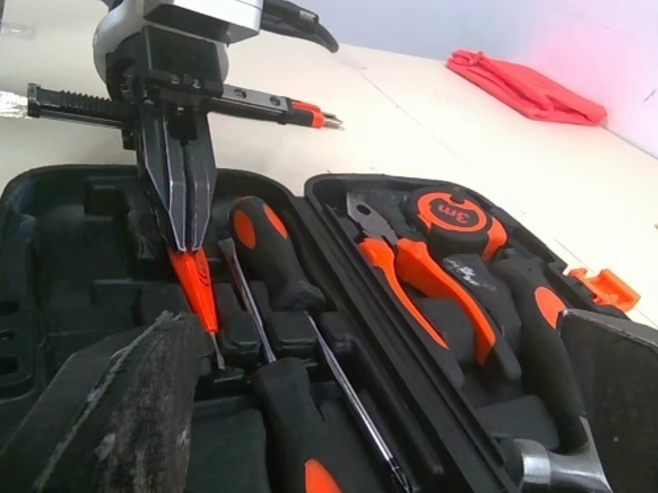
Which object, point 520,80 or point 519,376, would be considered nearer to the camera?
point 519,376

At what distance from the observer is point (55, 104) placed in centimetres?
24.8

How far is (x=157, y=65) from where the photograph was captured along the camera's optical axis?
23.8 cm

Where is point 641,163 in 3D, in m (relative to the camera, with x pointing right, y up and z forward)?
(0.402, 0.106, 0.667)

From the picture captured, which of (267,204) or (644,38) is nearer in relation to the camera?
(267,204)

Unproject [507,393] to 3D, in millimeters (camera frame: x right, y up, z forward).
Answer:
(81, -67, 234)

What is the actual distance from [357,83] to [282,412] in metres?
0.531

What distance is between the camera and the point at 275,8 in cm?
23.7

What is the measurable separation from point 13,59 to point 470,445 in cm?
45.9

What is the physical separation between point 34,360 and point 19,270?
0.160ft

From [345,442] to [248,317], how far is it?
0.067 m

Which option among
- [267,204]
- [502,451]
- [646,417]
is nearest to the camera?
[646,417]

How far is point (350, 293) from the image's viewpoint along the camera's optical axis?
0.803ft

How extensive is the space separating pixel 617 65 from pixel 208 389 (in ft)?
2.589

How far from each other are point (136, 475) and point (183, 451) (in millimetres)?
20

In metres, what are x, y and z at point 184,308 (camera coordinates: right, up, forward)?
(-0.059, -0.026, 0.216)

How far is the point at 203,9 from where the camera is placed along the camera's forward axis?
8.15 inches

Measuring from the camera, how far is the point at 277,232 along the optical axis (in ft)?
0.900

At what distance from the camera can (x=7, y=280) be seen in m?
0.203

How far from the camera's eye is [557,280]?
0.300 meters

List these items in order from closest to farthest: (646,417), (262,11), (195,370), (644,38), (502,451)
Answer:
1. (646,417)
2. (195,370)
3. (502,451)
4. (262,11)
5. (644,38)

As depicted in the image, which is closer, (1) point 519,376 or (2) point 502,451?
(2) point 502,451

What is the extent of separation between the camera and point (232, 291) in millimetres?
239
